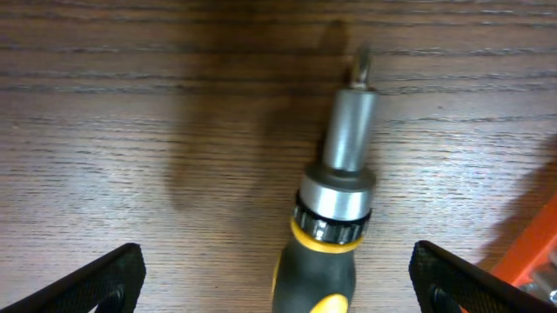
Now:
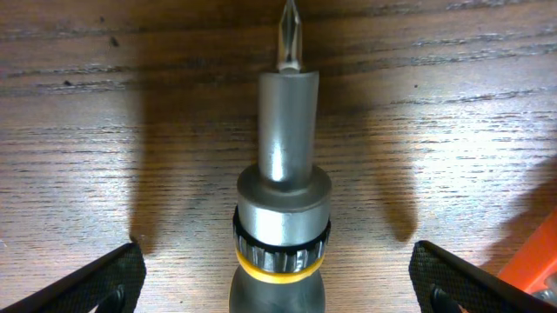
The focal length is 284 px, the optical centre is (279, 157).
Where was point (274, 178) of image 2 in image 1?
[335, 166]
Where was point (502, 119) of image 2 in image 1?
[500, 137]
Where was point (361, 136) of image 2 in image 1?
[394, 143]
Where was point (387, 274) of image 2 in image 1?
[399, 267]
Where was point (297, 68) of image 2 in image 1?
[363, 87]
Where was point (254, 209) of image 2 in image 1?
[319, 189]
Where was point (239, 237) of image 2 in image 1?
[302, 214]
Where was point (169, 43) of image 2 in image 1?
[264, 62]
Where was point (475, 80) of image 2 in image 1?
[482, 106]
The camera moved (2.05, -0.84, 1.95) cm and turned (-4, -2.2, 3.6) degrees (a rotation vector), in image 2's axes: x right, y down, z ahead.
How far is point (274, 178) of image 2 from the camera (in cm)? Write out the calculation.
In image 1: (335, 166)
Lens distortion: small
Corrected for the turn = (335, 166) rotated by (4, 2.2, -3.6) degrees = (346, 142)
Disparity in x = 346 - 274 = 72 px
Pixels from centre = 346 - 279 = 67 px
Depth = (focal length · move right - pixels from centre · move ahead) / disparity = (284 · 2.05 - 67 · 1.95) / 72 = (582.2 - 130.65) / 72 = 451.55 / 72 = 6.3 cm
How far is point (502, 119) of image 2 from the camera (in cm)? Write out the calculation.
In image 1: (500, 137)
Lens distortion: small
Corrected for the turn = (500, 137) rotated by (4, 2.2, -3.6) degrees = (518, 101)
Disparity in y = 101 - 119 = -18 px
Pixels from centre = 101 - 157 = -56 px
Depth = (focal length · move down - pixels from centre · move ahead) / disparity = (284 · (-0.84) - (-56) · 1.95) / (-18) = (-238.56 - (-109.2)) / (-18) = -129.36 / (-18) = 7.2 cm
